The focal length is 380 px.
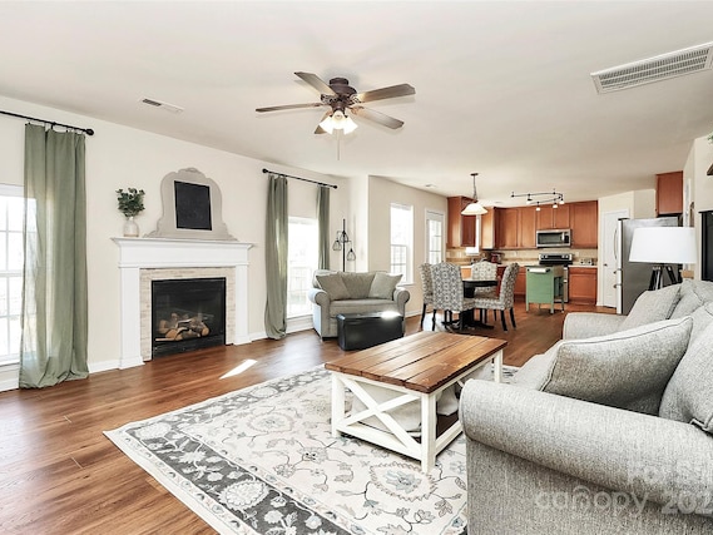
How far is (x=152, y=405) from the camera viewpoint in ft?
9.63

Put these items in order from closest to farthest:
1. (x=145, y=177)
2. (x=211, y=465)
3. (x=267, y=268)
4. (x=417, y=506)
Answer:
1. (x=417, y=506)
2. (x=211, y=465)
3. (x=145, y=177)
4. (x=267, y=268)

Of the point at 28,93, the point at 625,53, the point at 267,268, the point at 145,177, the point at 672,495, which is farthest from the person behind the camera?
the point at 267,268

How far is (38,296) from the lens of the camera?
3367 mm

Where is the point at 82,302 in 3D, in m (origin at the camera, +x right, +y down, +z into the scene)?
(-2.63, 0.34, 3.64)

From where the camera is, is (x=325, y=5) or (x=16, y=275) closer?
(x=325, y=5)

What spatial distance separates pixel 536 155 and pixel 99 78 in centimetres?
486

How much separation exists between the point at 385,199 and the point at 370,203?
496 millimetres

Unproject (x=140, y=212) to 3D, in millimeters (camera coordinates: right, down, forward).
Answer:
(-2369, -607, 4169)

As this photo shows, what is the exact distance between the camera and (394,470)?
6.69 feet

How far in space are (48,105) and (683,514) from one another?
4.95 metres

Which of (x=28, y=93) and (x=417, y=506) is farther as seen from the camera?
(x=28, y=93)

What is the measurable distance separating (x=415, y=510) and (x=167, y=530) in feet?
3.54

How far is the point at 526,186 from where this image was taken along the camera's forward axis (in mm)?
7172

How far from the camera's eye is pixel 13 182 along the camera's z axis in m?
3.33

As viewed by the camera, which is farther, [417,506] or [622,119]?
[622,119]

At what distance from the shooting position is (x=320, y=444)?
91.3 inches

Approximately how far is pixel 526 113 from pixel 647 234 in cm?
149

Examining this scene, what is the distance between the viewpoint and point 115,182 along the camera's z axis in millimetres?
3983

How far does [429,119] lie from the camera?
12.4ft

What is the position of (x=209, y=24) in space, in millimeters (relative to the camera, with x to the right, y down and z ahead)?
(-861, -1428, 2227)

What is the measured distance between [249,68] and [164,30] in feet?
1.93

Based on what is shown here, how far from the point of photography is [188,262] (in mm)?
4536
